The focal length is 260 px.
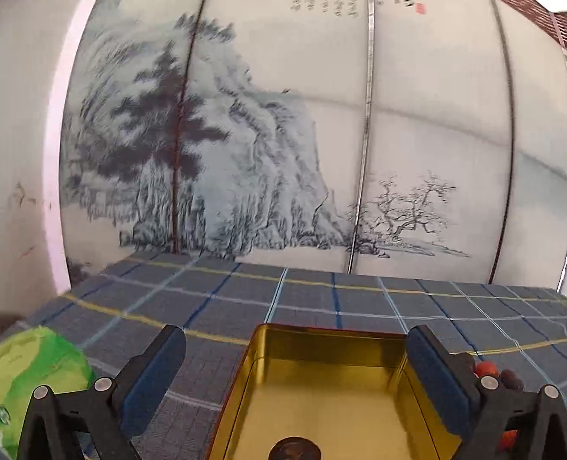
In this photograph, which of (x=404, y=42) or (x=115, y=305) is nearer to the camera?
(x=115, y=305)

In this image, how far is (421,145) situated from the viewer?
2.037ft

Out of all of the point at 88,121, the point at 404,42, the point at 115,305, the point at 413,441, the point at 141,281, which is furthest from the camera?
the point at 88,121

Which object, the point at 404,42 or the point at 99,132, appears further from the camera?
the point at 99,132

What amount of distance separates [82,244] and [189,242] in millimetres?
424

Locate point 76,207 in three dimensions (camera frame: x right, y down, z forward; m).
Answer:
(-0.686, -0.092, 0.669)

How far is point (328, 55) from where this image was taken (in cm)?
58.9

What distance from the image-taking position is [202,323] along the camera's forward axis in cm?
33.0

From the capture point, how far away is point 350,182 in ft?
2.177

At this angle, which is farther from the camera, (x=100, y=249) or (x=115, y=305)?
(x=100, y=249)

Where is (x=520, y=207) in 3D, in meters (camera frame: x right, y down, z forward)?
(0.762, -0.094, 0.591)

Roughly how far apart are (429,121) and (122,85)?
2.908ft

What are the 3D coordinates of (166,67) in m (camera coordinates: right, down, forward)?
(-0.332, -0.462, 0.580)

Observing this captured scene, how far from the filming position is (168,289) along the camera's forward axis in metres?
0.418

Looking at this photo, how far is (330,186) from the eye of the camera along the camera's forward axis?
2.186ft

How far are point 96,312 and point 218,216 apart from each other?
0.420m

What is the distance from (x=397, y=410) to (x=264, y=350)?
15.6 centimetres

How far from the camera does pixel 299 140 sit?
2.103 feet

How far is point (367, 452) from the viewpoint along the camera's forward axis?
146 millimetres

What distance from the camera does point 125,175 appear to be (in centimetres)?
65.0

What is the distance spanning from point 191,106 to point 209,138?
0.356 feet

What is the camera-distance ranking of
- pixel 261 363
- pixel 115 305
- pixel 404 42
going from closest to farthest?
1. pixel 261 363
2. pixel 115 305
3. pixel 404 42

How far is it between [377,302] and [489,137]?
2.065ft
